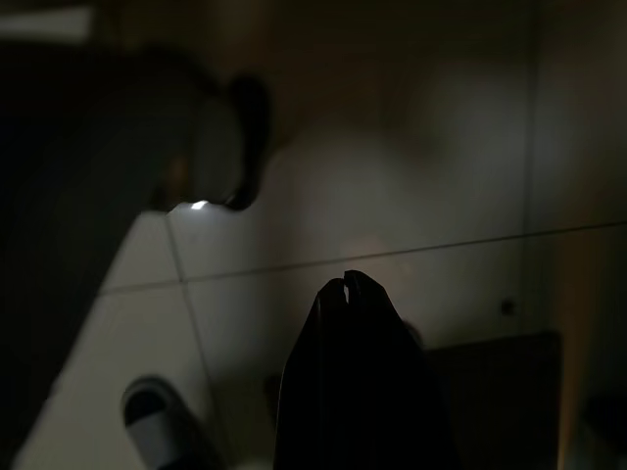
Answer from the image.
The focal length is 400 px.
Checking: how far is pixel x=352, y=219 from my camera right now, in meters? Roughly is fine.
It's 0.58 m away.
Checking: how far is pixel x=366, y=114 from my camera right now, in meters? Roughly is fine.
It's 0.54 m away.
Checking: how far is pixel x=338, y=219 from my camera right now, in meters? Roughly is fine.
It's 0.58 m away.
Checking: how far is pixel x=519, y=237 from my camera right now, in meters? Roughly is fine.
It's 0.60 m away.
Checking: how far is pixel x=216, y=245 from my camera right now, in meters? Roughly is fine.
It's 0.58 m away.
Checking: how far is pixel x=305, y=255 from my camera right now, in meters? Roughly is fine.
It's 0.59 m away.
